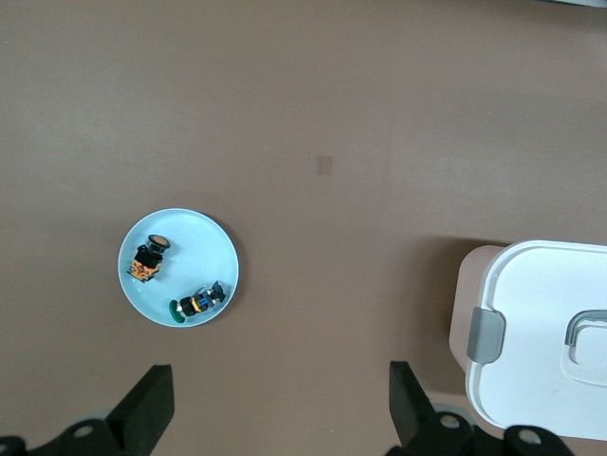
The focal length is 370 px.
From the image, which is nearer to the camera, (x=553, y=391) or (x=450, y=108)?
(x=553, y=391)

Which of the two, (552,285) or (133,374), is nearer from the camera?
(552,285)

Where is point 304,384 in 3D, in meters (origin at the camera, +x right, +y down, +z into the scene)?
(-0.003, 0.248, 0.598)

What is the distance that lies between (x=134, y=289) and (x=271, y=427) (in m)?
0.319

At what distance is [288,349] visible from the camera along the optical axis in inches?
23.31

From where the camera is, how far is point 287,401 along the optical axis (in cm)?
60.1

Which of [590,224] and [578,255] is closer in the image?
[578,255]

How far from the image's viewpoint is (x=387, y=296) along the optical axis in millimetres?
583

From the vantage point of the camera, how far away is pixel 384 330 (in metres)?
0.588

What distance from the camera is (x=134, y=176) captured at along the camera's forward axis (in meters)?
0.563

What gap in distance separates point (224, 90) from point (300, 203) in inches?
8.02

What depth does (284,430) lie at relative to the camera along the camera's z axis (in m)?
0.607

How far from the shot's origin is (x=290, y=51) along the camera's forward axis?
1.781ft

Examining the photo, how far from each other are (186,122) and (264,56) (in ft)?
0.499

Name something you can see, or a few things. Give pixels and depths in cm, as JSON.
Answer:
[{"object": "blue plate", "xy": [174, 279], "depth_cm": 58.0}]

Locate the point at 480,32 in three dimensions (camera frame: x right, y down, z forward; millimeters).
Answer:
(258, -295, 540)

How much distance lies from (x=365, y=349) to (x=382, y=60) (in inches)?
17.58

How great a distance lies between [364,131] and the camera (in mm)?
555
